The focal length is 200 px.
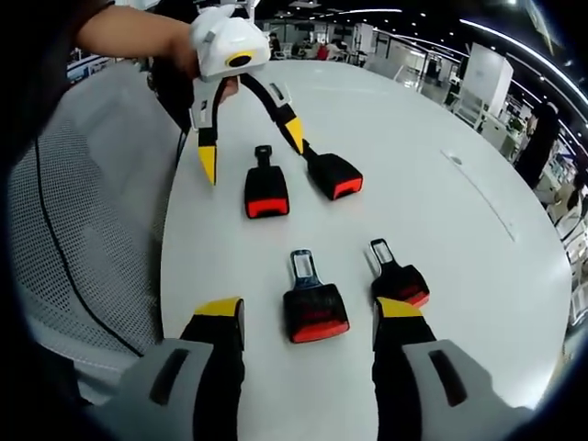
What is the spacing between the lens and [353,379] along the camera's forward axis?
128mm

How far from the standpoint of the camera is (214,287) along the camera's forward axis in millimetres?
177

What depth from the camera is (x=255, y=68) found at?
0.163m

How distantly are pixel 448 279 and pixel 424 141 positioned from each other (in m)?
0.400

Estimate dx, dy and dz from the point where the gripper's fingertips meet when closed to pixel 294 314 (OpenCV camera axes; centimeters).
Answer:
(-0.9, 1.5, 2.1)

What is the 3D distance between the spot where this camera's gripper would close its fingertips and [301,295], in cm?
3.1

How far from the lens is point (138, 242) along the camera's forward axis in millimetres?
183

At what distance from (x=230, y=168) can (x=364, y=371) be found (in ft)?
1.065

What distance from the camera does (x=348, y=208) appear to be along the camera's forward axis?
25.5 centimetres

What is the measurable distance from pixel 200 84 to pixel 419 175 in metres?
0.390

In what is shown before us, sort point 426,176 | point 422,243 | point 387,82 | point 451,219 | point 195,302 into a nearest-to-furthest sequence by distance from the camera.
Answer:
point 195,302 < point 422,243 < point 451,219 < point 426,176 < point 387,82

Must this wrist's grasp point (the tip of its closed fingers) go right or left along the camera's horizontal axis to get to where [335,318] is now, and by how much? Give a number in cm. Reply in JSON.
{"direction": "right", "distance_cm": 2.4}

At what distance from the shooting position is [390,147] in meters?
0.373

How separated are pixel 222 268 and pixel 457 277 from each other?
298 mm

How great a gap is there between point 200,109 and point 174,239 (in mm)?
160

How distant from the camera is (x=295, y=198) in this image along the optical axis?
259 mm

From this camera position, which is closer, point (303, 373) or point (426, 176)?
point (303, 373)

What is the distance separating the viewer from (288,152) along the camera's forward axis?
328 mm

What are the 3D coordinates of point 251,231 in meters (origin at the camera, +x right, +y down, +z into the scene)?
(-0.057, 0.013, 0.223)

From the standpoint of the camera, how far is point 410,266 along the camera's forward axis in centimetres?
17.5

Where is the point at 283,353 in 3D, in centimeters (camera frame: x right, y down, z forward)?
(-1.5, 11.8, 14.4)

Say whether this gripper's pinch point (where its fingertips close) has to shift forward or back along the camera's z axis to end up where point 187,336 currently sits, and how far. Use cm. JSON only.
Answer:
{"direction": "back", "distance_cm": 6.0}

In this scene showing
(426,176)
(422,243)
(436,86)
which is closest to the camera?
(422,243)

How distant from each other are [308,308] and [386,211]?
17.8 centimetres

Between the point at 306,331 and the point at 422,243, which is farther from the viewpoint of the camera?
the point at 422,243

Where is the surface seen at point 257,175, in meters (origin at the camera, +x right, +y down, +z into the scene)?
(-0.053, -0.055, 0.236)
